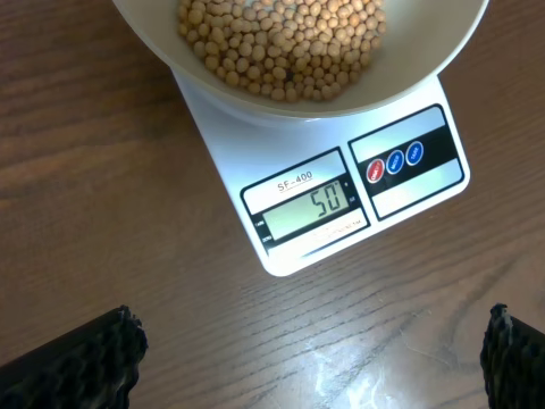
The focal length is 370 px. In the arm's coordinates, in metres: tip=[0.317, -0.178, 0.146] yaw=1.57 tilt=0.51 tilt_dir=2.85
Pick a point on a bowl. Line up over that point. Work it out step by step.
Bowl: pixel (430, 24)
Going straight down, the gripper lands at: (279, 264)
Error right in the image ≈ 0.070 m
Error up in the image ≈ 0.127 m
Image right, in the arm's axes = (cos(yaw), sin(yaw)) = (cos(1.57), sin(1.57)) = (0.001, 1.000)
Image up, in the arm's axes = (-sin(yaw), cos(yaw)) = (-1.000, 0.001)
Move = error right × image right + error up × image up = 0.070 × (0.001, 1.000) + 0.127 × (-1.000, 0.001) = (-0.127, 0.070) m
New position = tip + move = (0.317, -0.178) + (-0.127, 0.070) = (0.190, -0.108) m
Distance to move = √((-0.127)² + 0.070²) = 0.145 m
Lined up before moving (within 0.02 m)? 0.145 ≥ 0.02, so no
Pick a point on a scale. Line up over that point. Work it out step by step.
Scale: pixel (332, 177)
Going straight down, the gripper lands at: (279, 264)
Error right in the image ≈ 0.032 m
Error up in the image ≈ 0.054 m
Image right, in the arm's axes = (cos(yaw), sin(yaw)) = (cos(1.57), sin(1.57)) = (0.001, 1.000)
Image up, in the arm's axes = (-sin(yaw), cos(yaw)) = (-1.000, 0.001)
Move = error right × image right + error up × image up = 0.032 × (0.001, 1.000) + 0.054 × (-1.000, 0.001) = (-0.054, 0.032) m
New position = tip + move = (0.317, -0.178) + (-0.054, 0.032) = (0.263, -0.146) m
Distance to move = √((-0.054)² + 0.032²) = 0.063 m
Lined up before moving (within 0.02 m)? 0.063 ≥ 0.02, so no
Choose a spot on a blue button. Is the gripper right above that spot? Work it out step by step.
Blue button: pixel (416, 151)
Going straight down, the gripper lands at: (279, 264)
Error right in the image ≈ 0.087 m
Error up in the image ≈ 0.073 m
Image right, in the arm's axes = (cos(yaw), sin(yaw)) = (cos(1.57), sin(1.57)) = (0.001, 1.000)
Image up, in the arm's axes = (-sin(yaw), cos(yaw)) = (-1.000, 0.001)
Move = error right × image right + error up × image up = 0.087 × (0.001, 1.000) + 0.073 × (-1.000, 0.001) = (-0.073, 0.087) m
New position = tip + move = (0.317, -0.178) + (-0.073, 0.087) = (0.244, -0.091) m
Distance to move = √((-0.073)² + 0.087²) = 0.114 m
Lined up (within 0.02 m)? 0.114 ≥ 0.02, so no
